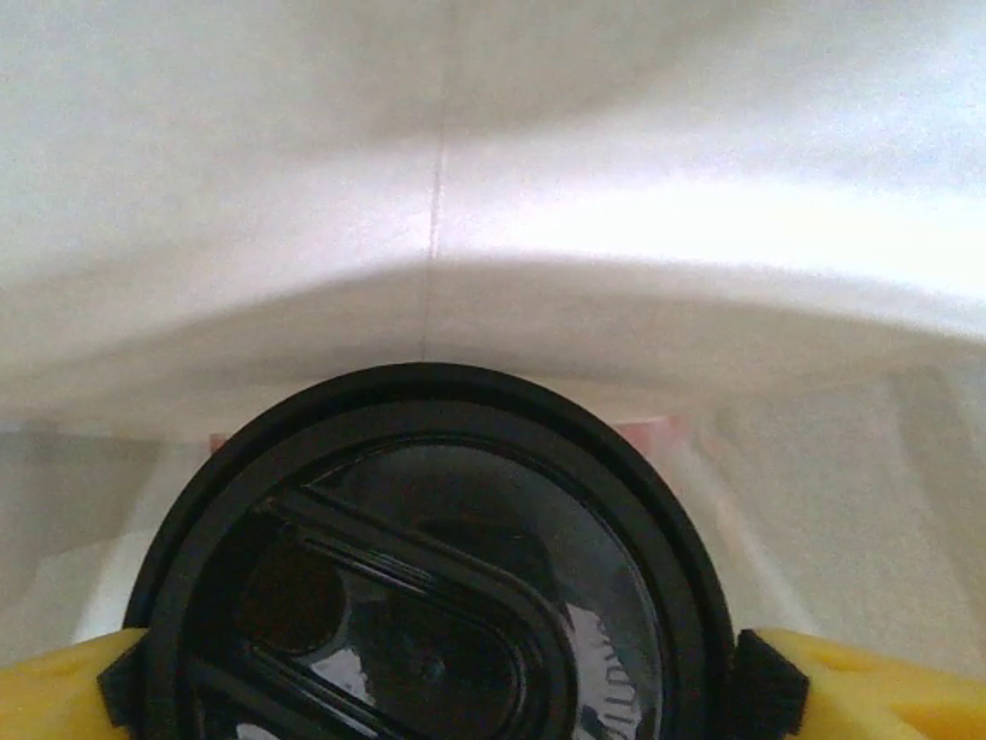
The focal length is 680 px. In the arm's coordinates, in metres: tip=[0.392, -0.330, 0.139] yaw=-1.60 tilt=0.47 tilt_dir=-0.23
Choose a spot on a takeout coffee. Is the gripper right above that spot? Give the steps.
Takeout coffee: pixel (436, 639)
Going straight down, the gripper lands at: (442, 640)
Gap right in the picture ≈ -0.001 m
Gap up in the picture ≈ 0.000 m
Picture right, in the arm's axes = (cos(yaw), sin(yaw)) = (cos(-1.60), sin(-1.60)) = (-0.029, -1.000)
Picture up, in the arm's axes = (-sin(yaw), cos(yaw)) = (1.000, -0.029)
Move = gap right * picture right + gap up * picture up = -0.001 * (-0.029, -1.000) + 0.000 * (1.000, -0.029) = (0.000, 0.001) m
Goal = tip + move = (0.392, -0.330) + (0.000, 0.001) = (0.392, -0.329) m
Distance to move = sqrt(0.000^2 + 0.001^2) = 0.001 m
Lined up (within 0.02 m)? 0.001 < 0.02, so yes
